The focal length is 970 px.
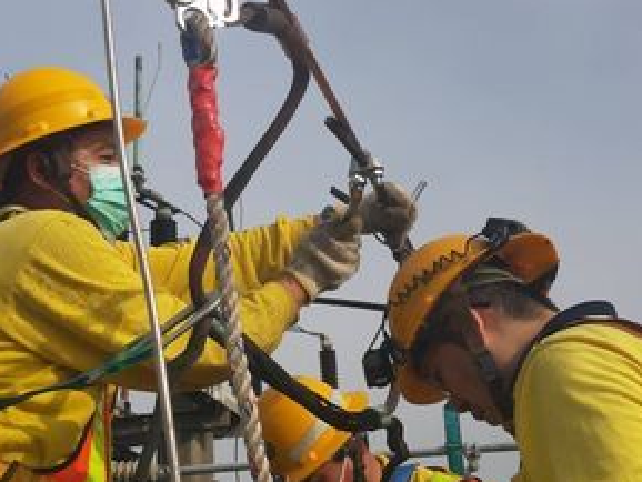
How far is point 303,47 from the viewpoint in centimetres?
232

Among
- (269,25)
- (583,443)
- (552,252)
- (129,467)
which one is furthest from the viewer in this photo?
(129,467)

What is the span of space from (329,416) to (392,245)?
2.68 feet

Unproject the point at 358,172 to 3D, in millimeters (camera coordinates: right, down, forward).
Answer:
(112, -207, 2974)

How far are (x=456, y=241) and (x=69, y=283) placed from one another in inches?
44.9

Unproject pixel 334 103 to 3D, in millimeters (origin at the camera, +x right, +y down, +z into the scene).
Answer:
(37, -409, 2942)

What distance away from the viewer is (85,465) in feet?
7.62

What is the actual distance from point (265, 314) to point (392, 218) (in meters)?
0.78

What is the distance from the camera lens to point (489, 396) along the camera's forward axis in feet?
8.39

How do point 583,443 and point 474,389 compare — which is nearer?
point 583,443

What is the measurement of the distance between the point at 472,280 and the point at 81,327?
107 cm

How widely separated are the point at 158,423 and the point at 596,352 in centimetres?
92

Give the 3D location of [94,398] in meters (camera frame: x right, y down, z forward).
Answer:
(-0.57, 0.39, 2.38)

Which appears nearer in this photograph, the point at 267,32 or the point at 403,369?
the point at 267,32

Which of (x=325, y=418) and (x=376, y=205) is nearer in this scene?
(x=325, y=418)

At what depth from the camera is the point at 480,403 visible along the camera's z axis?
2638 millimetres

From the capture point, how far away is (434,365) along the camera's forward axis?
2.74 meters

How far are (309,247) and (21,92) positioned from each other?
117 centimetres

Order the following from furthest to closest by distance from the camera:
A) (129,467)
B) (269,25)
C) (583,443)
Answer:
(129,467)
(269,25)
(583,443)

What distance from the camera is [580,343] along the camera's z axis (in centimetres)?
209

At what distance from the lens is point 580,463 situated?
191 centimetres

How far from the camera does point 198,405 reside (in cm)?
938

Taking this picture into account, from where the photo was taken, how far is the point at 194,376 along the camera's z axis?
7.17 feet
